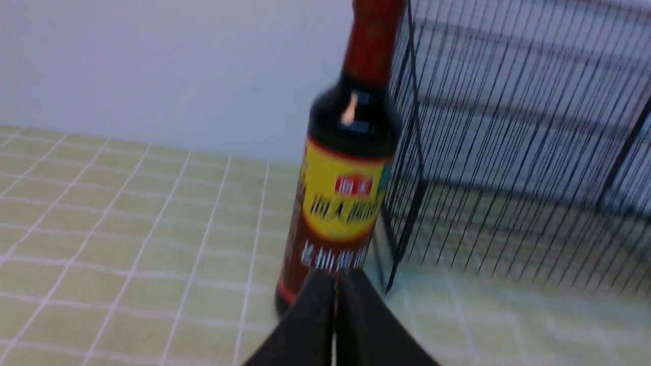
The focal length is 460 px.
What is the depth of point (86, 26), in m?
0.499
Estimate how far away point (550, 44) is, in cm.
55.0
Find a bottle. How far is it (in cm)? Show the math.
Position in the image: (353, 127)
Endpoints: (304, 150), (390, 166)
Span in pixels = sqrt((390 - 304)^2 + (166 - 150)^2) = 87 px
Physical span: about 5.8 cm
Distance from the camera = focal length * physical span / span in pixels = 460 * 5.8 / 87 = 30.7 cm
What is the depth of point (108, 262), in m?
0.380
